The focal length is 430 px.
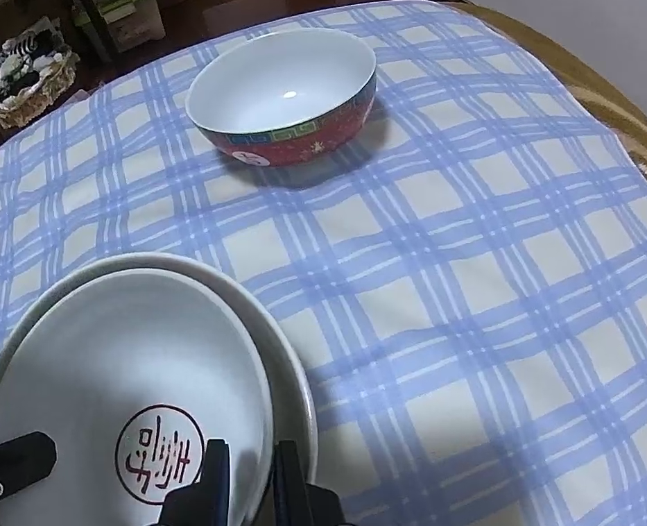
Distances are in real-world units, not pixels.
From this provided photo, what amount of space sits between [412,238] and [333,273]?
1.80 inches

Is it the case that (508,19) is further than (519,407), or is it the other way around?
(508,19)

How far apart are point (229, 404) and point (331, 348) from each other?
0.062 metres

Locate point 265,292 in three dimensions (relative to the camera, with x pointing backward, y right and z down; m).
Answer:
(-0.206, -0.028, 0.014)

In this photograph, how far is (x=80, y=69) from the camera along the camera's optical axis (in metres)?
1.116

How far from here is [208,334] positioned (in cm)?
14.0

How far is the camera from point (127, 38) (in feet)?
4.197

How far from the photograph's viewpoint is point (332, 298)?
0.201 metres

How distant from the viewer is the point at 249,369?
0.122 metres

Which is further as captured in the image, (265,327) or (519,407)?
(519,407)

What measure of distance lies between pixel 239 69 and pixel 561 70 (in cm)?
29.5

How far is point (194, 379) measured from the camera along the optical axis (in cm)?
14.7

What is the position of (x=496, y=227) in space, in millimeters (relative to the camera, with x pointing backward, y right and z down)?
(-222, 95, -22)

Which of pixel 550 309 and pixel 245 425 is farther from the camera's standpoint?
pixel 550 309

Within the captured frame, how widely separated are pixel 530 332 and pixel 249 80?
0.226m

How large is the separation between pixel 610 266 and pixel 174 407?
0.239m

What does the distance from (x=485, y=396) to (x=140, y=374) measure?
0.146 meters

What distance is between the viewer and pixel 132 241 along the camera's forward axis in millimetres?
233

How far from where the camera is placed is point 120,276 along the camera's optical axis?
0.455ft

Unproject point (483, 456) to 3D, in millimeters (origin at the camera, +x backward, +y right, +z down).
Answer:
(-156, 69, 75)

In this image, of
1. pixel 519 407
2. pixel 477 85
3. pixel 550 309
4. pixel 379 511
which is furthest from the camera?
pixel 477 85

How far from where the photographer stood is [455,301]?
0.199 meters

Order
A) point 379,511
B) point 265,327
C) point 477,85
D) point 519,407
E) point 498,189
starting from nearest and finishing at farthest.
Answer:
point 265,327, point 379,511, point 519,407, point 498,189, point 477,85
